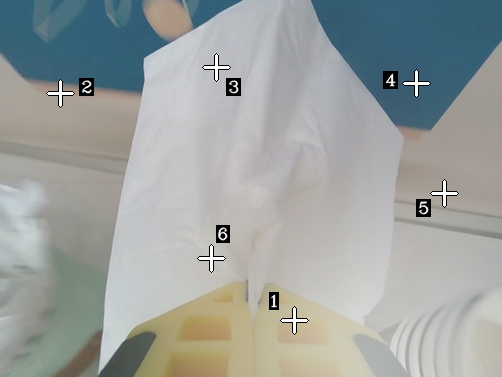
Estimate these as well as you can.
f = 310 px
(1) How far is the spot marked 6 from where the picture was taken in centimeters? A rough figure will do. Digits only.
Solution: 11
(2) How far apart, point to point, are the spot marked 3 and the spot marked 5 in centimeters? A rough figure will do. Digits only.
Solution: 34
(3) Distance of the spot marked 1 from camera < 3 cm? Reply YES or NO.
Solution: NO.
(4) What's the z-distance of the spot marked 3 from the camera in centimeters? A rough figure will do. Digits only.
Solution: 14
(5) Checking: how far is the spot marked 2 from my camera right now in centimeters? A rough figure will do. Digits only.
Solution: 34
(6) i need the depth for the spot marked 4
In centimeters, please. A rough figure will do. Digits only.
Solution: 24
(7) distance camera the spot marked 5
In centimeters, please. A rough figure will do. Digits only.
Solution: 36
